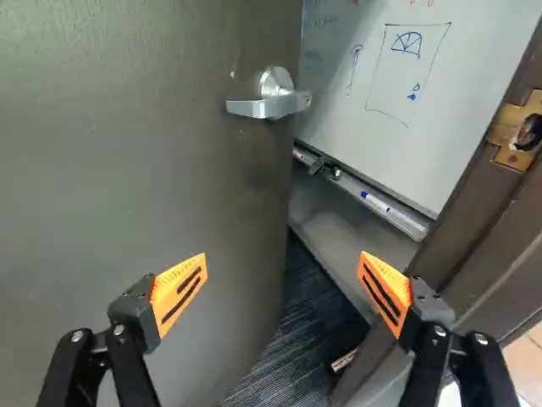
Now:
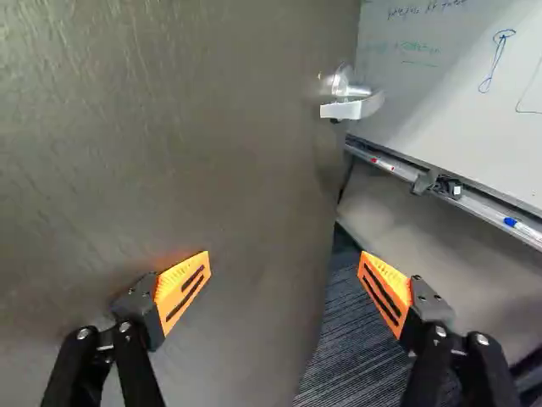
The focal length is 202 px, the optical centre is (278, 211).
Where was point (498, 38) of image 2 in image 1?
[354, 51]
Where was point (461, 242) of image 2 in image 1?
[353, 218]
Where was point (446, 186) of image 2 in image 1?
[332, 171]
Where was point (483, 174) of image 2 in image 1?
[352, 159]
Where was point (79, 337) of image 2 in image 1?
on the gripper
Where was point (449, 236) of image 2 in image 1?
[347, 215]
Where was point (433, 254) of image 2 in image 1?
[338, 231]
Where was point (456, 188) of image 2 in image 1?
[337, 171]
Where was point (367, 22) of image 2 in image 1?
hidden
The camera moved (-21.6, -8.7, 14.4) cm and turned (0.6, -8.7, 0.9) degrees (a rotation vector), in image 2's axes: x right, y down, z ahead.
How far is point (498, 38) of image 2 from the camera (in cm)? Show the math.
In image 1: (354, 51)
Lens distortion: too large to triangulate
Depth: about 47.3 cm
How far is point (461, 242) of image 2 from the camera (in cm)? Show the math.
In image 1: (353, 218)
Lens distortion: small
Corrected for the turn = (353, 218) rotated by (-0.6, 8.7, -0.9) degrees = (390, 219)
Parallax in x = 390 - 461 = -71 px
Pixels from centre = 390 - 278 = 112 px
Depth = (focal length * move right - pixels from centre * move ahead) / parallax = (202 * (-21.6) - 112 * 14.4) / (-71) = (-4363.2 - 1612.8) / (-71) = -5976 / (-71) = 84.2 cm
